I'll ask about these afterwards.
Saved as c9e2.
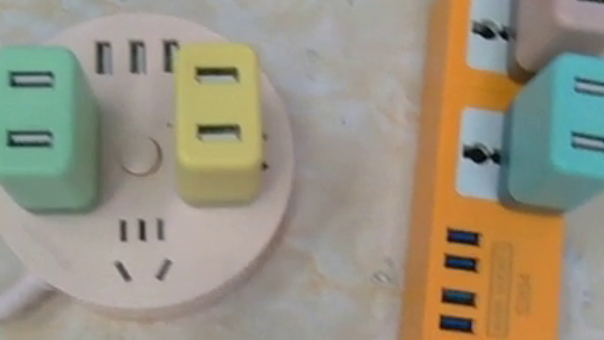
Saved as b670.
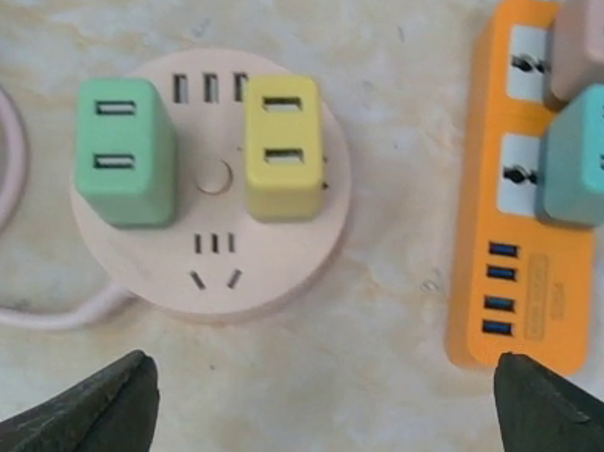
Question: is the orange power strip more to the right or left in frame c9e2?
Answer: Right

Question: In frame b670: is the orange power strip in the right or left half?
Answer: Right

